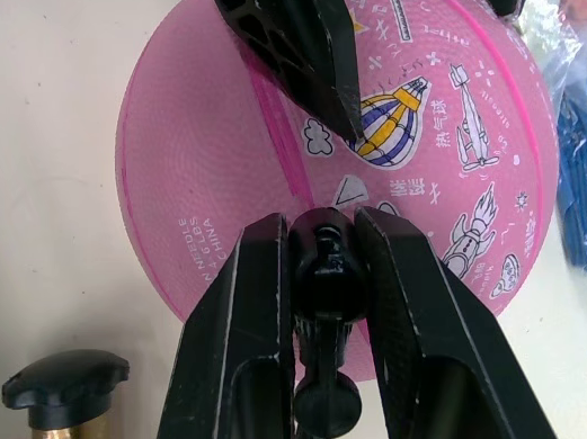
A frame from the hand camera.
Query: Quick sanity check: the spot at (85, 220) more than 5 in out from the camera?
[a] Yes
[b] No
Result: [a]
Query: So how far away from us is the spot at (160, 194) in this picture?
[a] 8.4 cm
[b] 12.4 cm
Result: [b]
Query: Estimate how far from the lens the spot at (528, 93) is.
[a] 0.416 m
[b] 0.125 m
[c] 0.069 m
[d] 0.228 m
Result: [b]
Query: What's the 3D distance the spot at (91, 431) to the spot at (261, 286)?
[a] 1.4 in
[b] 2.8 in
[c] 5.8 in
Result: [c]
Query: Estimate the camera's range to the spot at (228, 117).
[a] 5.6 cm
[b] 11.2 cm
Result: [b]
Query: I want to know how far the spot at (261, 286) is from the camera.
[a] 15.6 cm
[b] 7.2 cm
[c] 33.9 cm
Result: [b]
